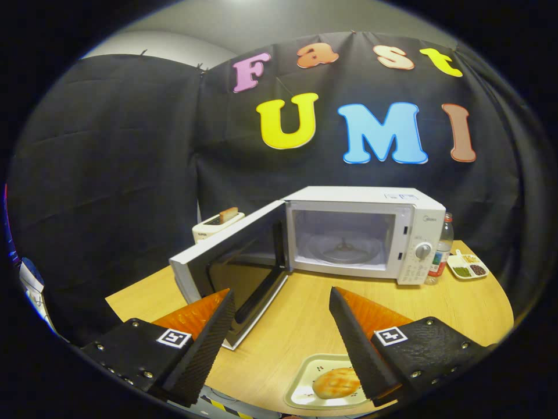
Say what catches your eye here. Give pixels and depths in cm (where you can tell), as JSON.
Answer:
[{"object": "microwave", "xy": [371, 233], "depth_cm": 61.0}, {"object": "bread", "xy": [336, 382]}]

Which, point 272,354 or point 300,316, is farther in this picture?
point 300,316

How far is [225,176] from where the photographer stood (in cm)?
100.6

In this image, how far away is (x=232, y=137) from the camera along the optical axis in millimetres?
941

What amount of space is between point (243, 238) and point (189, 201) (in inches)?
34.68

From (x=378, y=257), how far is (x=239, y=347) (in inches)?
17.26

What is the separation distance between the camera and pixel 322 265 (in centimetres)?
47.6

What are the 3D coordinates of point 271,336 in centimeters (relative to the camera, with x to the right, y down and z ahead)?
(-1.7, 28.7, 29.8)

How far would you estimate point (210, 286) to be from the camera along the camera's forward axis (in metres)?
0.218

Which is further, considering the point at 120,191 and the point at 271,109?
the point at 271,109

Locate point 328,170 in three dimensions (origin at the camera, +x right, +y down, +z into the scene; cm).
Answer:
(21.0, -19.5, 78.4)

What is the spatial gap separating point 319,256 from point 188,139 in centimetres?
102.4

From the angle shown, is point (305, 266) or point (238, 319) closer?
point (238, 319)

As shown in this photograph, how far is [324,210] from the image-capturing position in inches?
17.01

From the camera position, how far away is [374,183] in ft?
2.299

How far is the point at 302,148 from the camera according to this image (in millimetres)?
807

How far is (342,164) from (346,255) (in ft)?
1.462

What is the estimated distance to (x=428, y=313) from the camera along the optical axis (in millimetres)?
262
